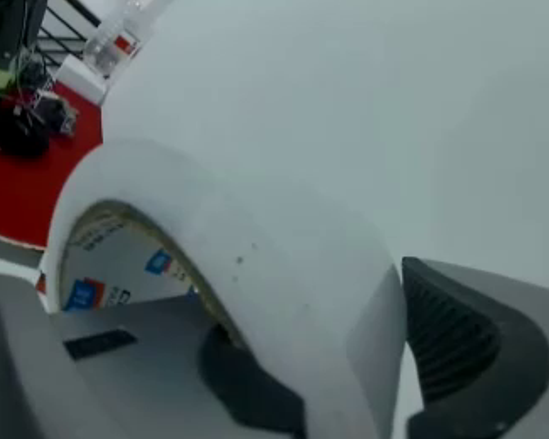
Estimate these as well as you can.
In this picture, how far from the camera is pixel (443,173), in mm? 272mm.
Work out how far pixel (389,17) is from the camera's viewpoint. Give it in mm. 366mm.
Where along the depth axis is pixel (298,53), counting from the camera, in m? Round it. 0.50m.
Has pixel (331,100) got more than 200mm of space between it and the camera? Yep.
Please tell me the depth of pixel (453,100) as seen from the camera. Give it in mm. 271mm.
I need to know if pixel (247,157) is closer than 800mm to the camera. Yep.
